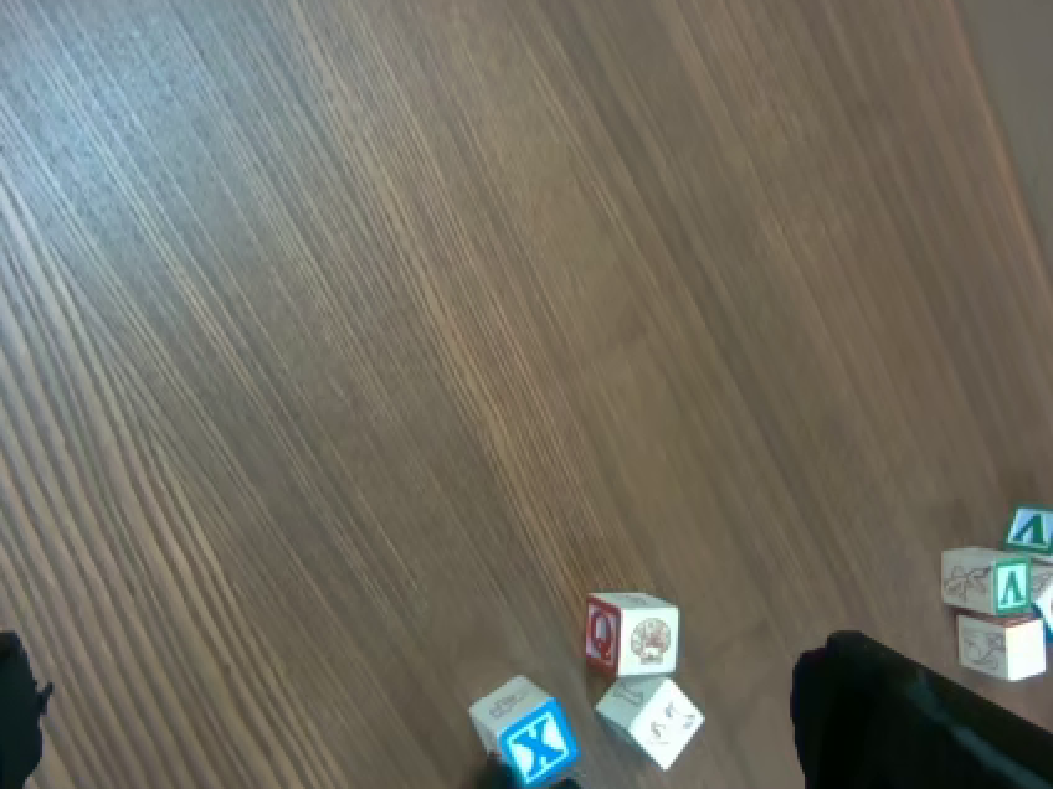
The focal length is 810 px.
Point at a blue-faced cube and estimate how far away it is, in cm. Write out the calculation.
Location: (517, 715)
Endpoints: (498, 751), (560, 710)
Span in pixels = √((560 − 498)² + (751 − 710)²) = 74 px
Actual span ≈ 3.1 cm
Distance from the camera = focal length × actual span ÷ span in pixels = 810 × 3.1 ÷ 74 = 33.9 cm
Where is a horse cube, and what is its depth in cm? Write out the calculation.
Location: (634, 624)
Endpoints: (587, 635), (676, 635)
Span in pixels = 676 − 587 = 89 px
Actual span ≈ 3.9 cm
Distance from the camera = focal length × actual span ÷ span in pixels = 810 × 3.9 ÷ 89 = 35.5 cm
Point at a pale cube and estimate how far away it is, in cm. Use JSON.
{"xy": [999, 641], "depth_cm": 43.9}
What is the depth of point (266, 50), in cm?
32.7
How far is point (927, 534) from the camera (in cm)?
45.5
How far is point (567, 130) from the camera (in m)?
0.376
